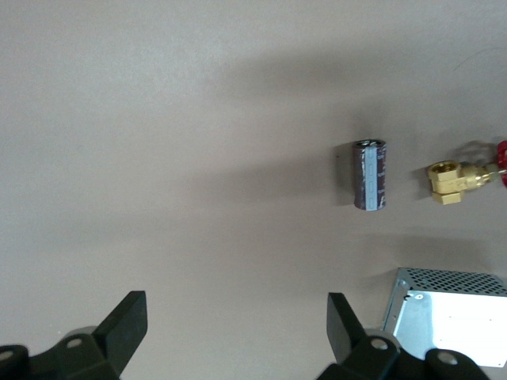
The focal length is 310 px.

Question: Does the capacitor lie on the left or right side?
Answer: right

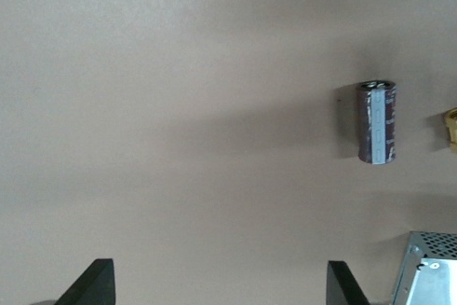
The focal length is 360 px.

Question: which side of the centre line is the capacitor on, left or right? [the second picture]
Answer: right

